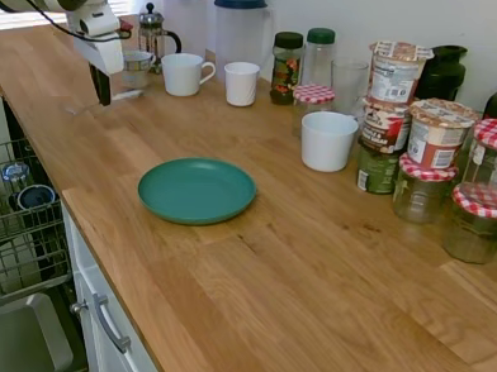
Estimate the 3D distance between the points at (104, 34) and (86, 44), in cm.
8.1
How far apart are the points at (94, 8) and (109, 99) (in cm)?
20.8
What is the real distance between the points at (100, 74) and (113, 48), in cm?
10.4
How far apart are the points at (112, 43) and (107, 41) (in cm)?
1.1
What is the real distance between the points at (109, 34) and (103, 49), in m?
0.03
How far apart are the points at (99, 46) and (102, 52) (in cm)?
1.2
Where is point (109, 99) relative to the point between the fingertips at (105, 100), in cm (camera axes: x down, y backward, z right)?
-0.1, 0.8, 1.0
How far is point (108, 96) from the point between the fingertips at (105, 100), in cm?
1.7
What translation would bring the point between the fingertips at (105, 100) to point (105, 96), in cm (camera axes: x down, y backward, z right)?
-0.5, 1.7, 0.3
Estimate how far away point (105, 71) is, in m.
0.96
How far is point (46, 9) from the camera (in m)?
0.86
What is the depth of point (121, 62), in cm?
96.1
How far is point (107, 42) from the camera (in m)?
0.93
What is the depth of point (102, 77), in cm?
104.2
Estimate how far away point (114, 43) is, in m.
0.94
